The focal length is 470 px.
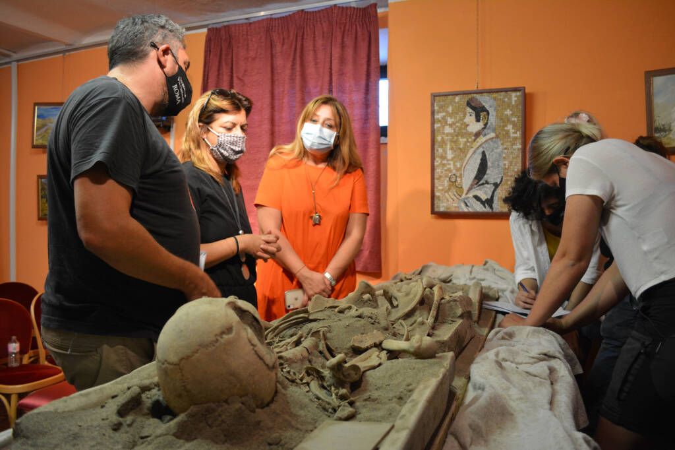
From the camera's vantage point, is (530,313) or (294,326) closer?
(294,326)

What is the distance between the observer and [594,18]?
3367 millimetres

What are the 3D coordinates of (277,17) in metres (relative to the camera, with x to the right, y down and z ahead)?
(-0.55, -1.90, 4.32)

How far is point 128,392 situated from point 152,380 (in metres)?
0.08

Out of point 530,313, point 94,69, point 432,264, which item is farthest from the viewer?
point 94,69

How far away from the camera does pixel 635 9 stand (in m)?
3.27

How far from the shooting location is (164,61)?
1.58m

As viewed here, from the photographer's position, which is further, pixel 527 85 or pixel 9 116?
pixel 9 116

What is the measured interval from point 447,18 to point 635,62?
4.50 ft

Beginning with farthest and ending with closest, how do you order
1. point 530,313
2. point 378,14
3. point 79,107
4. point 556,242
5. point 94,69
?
point 94,69 > point 378,14 > point 556,242 > point 530,313 > point 79,107

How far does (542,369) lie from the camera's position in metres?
1.42

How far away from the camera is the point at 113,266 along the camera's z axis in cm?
132

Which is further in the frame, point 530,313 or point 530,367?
point 530,313

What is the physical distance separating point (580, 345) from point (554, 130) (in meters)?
1.35

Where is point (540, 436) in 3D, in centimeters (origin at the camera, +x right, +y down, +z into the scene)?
(44, 46, 103)

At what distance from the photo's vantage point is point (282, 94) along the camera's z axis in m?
4.29

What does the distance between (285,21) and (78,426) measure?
4070 mm

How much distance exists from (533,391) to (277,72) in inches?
146

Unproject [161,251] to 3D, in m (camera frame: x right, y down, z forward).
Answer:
(-0.50, 0.08, 1.35)

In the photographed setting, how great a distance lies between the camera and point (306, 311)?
1668 mm

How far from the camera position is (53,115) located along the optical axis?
5.41 m

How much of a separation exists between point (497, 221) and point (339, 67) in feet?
6.11

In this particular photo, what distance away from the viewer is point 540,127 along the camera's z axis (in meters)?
3.51
